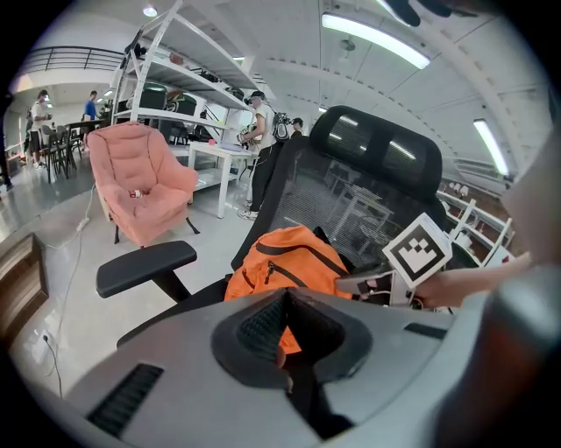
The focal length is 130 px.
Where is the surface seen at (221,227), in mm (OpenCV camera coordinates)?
(-651, 65, 1357)

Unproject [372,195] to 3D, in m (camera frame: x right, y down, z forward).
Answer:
(0.259, -0.075, 0.327)

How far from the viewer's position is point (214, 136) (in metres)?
4.559

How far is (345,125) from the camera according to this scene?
0.948ft

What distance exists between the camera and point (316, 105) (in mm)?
3356

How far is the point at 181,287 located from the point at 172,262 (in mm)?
131

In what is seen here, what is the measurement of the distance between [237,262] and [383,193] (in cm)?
50.1

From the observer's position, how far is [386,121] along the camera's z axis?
0.851 ft

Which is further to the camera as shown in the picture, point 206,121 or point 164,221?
point 206,121

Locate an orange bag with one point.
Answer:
(286, 262)

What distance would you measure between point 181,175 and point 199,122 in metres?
0.814

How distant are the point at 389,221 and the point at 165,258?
1.946 feet

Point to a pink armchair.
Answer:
(140,178)

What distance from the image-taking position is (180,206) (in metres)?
0.792

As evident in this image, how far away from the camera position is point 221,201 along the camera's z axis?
1.381 meters

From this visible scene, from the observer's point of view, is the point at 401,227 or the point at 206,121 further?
the point at 206,121

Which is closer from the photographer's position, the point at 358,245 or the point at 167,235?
the point at 358,245

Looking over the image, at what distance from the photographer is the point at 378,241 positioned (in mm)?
334

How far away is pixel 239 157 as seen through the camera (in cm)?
131.7
